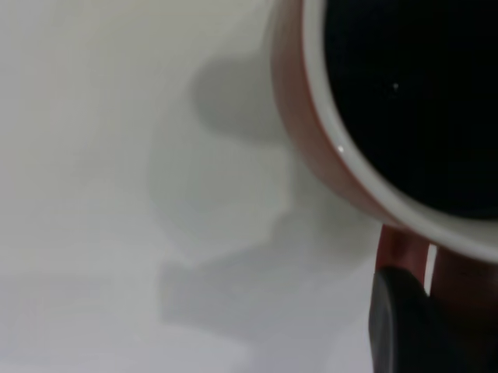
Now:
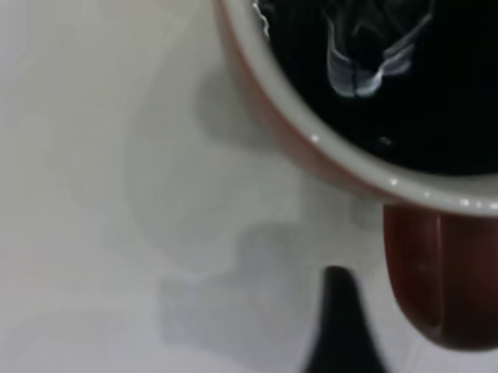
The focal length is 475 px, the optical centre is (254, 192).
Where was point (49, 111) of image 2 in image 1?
out of view
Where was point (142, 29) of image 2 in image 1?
out of view
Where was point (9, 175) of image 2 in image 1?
out of view
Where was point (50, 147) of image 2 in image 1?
out of view
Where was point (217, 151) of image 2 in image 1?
out of view
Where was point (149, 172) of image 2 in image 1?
out of view
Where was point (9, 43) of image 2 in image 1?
out of view
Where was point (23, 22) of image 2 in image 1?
out of view
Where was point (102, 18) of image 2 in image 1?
out of view
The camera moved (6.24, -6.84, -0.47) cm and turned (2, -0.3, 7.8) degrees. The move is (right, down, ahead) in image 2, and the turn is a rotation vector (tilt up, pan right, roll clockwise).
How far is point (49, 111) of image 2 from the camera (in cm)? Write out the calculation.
Match in image 1: out of view, so can't triangulate
Depth ≈ 17.7 cm
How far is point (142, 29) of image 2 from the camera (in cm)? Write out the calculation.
Match in image 1: out of view, so can't triangulate
Depth ≈ 17.1 cm
